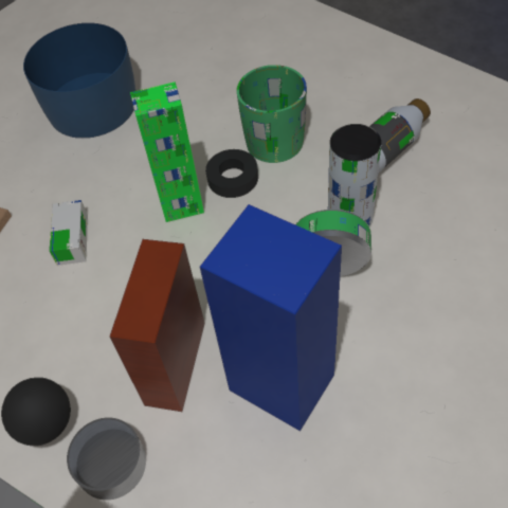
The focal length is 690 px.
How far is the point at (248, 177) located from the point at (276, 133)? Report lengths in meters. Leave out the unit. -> 0.063
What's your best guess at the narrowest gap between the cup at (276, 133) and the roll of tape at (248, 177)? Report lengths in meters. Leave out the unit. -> 0.009
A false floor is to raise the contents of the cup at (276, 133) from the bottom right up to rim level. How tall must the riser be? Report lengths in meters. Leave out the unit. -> 0.089
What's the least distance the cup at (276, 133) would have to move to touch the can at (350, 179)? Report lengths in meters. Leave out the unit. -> 0.091
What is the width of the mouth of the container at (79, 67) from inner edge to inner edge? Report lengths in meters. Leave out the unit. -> 0.138
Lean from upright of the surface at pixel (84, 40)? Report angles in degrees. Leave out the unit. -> 2
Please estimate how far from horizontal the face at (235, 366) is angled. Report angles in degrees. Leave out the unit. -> 90
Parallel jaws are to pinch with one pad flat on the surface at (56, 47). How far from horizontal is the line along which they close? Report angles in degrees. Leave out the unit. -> 1
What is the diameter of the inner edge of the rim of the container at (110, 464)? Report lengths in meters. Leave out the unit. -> 0.066
